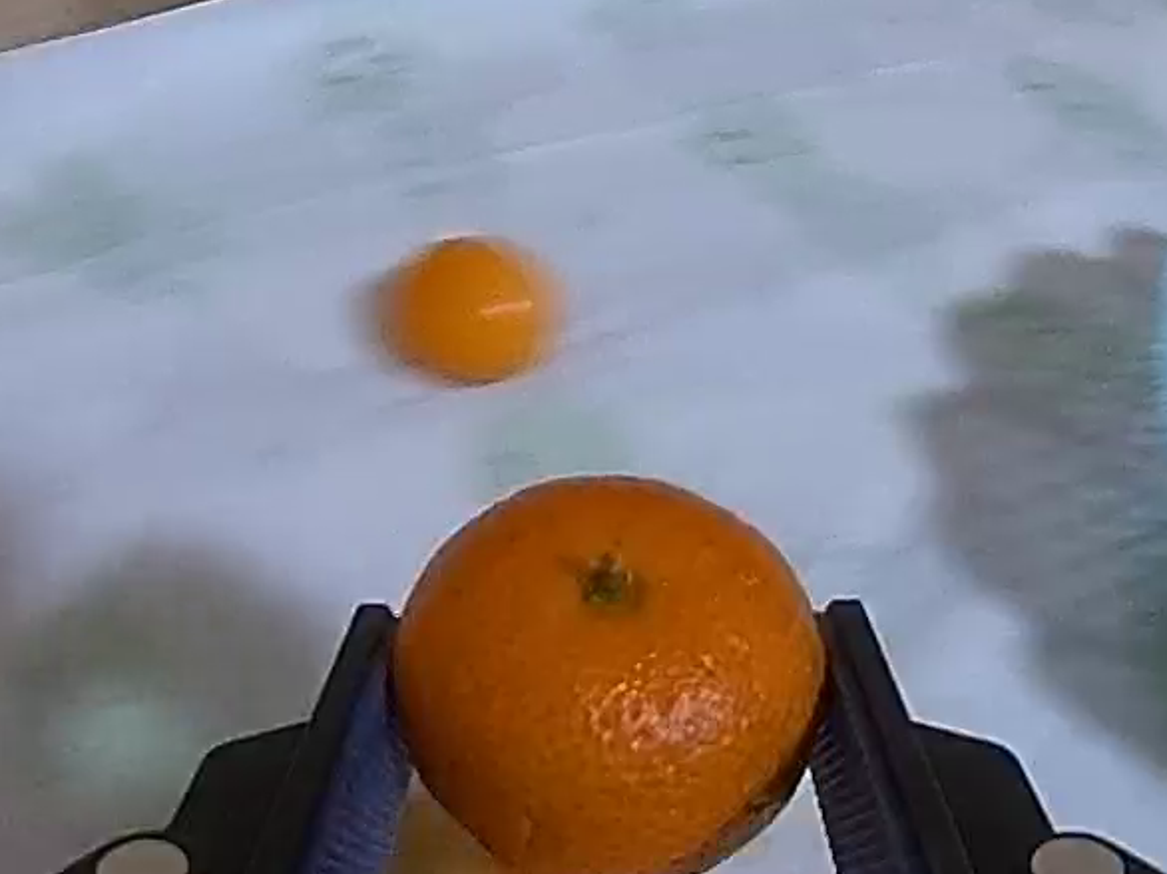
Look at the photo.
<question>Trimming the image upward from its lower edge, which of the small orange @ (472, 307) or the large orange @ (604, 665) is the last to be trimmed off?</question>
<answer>the small orange</answer>
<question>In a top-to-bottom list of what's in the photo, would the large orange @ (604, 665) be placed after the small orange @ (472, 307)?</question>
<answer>yes</answer>
